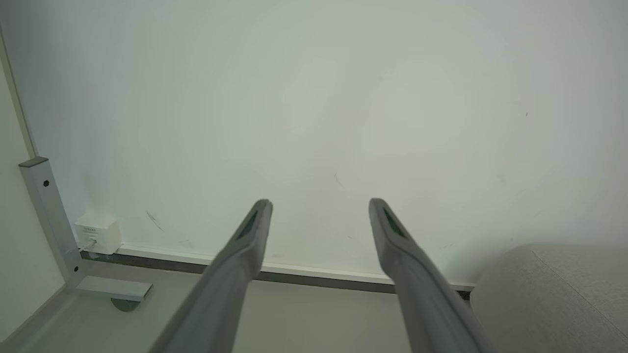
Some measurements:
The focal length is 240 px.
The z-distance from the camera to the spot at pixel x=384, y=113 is fifty-two centimetres.
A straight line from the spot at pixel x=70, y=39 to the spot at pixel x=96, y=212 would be forty-one centimetres long.
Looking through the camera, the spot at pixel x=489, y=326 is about fifty-four centimetres away.
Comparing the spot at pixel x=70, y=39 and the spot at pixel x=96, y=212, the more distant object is the spot at pixel x=96, y=212.
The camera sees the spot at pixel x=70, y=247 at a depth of fifty centimetres.
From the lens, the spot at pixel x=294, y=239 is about sixty-seven centimetres away.
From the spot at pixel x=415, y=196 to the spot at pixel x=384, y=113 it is twenty-three centimetres.
